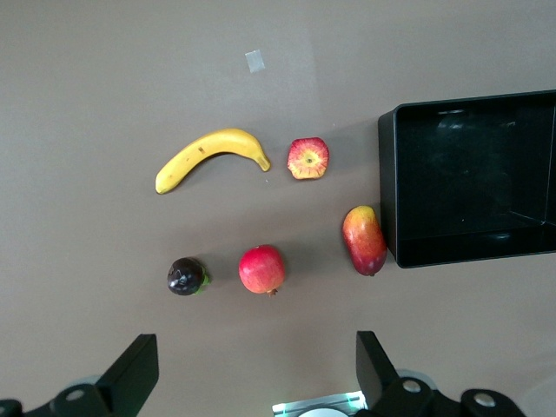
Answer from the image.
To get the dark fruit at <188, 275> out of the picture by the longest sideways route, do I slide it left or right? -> right
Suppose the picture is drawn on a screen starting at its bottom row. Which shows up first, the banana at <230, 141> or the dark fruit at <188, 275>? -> the dark fruit
